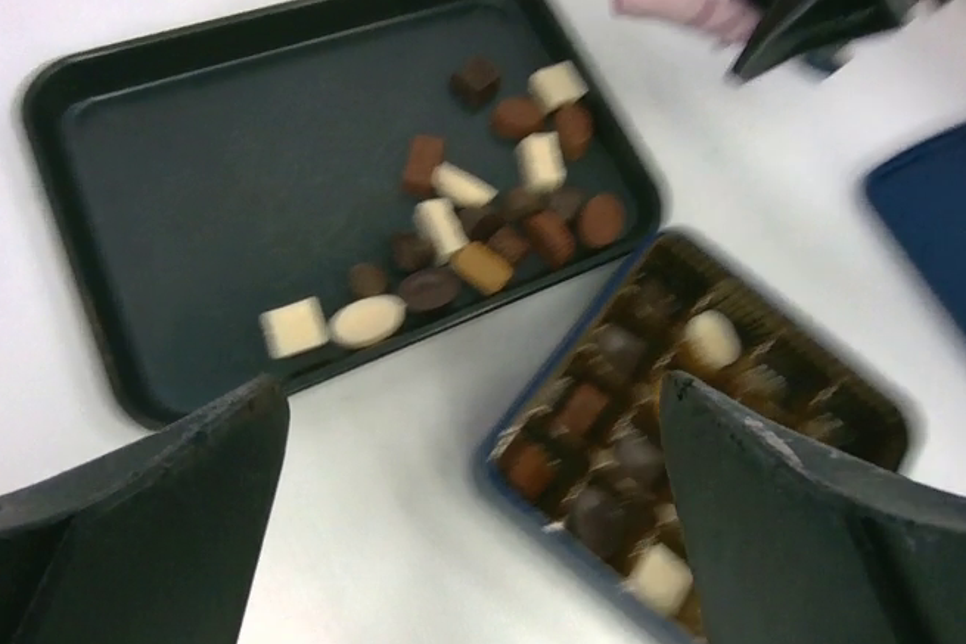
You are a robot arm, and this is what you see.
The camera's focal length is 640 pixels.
Left or right: which way must the jaws travel to line up with the black tray at <220, 130>?
A) left
B) right
Answer: A) left
Determine whether the chocolate at <477, 81> is within 0.7 m of the end-effector fingertips.
A) Yes
B) No
Answer: A) Yes
Quick one: depth of the black tray at <220, 130>?
A) 0.086 m
B) 0.854 m
C) 0.397 m
D) 0.184 m
Answer: C) 0.397 m
